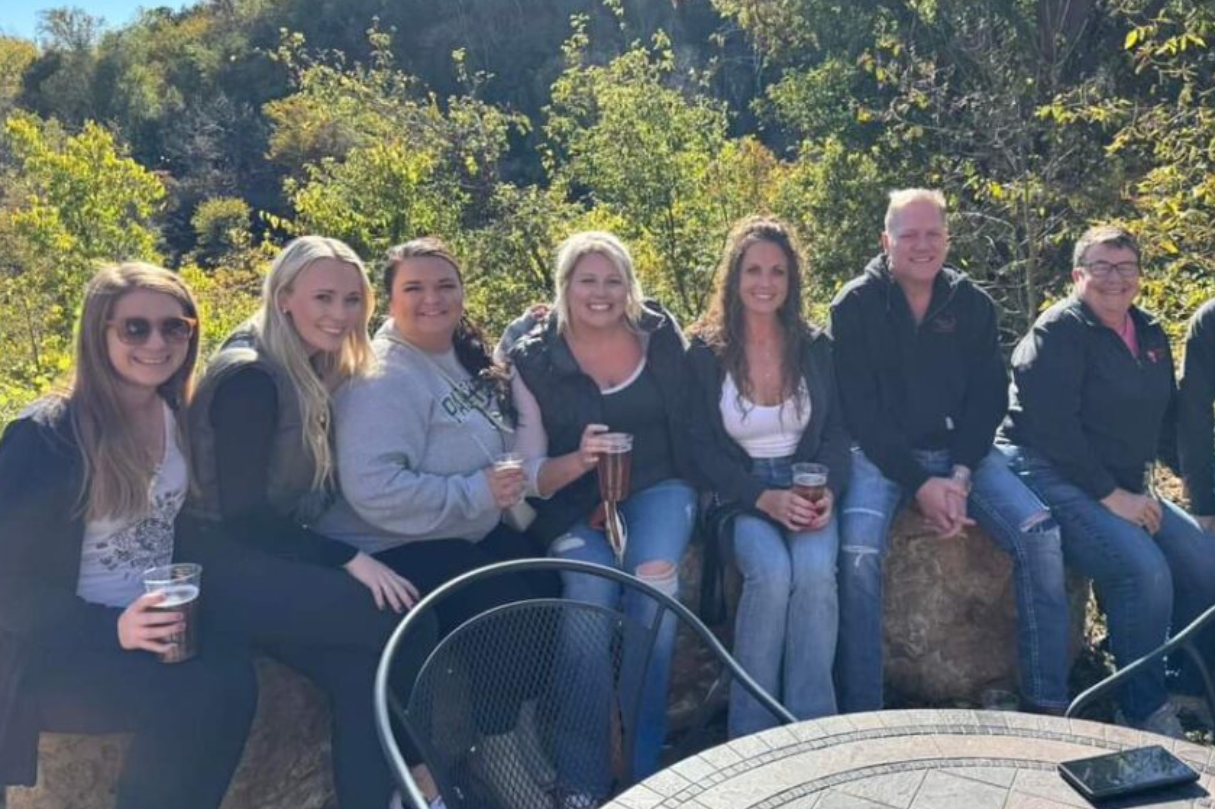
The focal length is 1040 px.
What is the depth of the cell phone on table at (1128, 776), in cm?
197.9
